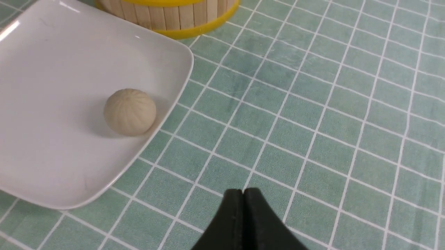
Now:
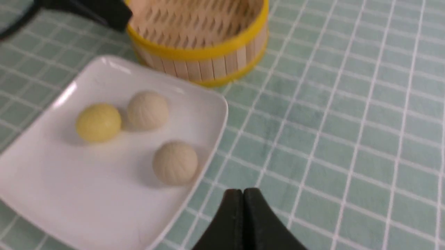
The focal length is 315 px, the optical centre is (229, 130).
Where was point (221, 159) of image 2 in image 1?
[183, 112]
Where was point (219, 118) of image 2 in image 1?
[183, 68]
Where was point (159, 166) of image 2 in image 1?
[111, 111]
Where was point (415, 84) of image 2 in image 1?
[389, 52]
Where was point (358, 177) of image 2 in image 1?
[323, 137]
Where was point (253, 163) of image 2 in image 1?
[217, 118]
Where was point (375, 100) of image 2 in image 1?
[347, 65]
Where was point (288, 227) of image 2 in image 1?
[249, 183]
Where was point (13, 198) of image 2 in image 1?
out of view
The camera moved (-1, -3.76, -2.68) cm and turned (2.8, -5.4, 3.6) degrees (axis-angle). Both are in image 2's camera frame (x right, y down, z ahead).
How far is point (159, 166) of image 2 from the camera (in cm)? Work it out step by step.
In image 1: (111, 111)
Lens distortion: small
Without the rotation = (111, 111) rotated by (-2.8, 5.4, -3.6) degrees = (143, 133)
Shift in y = 133 - 166 = -33 px
Pixels from centre = 133 - 130 = 3 px
Depth = (focal length · move down - pixels from centre · move ahead) / shift = (315 · (-3.76) - 3 · (-2.68)) / (-33) = (-1184.4 - (-8.04)) / (-33) = -1176.36 / (-33) = 35.6 cm
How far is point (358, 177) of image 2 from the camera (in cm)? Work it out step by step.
In image 1: (323, 137)
Lens distortion: small
Without the rotation = (323, 137) rotated by (-2.8, 5.4, -3.6) degrees = (357, 146)
Shift in y = 146 - 177 = -31 px
Pixels from centre = 146 - 130 = 16 px
Depth = (focal length · move down - pixels from centre · move ahead) / shift = (315 · (-3.76) - 16 · (-2.68)) / (-31) = (-1184.4 - (-42.88)) / (-31) = -1141.52 / (-31) = 36.8 cm
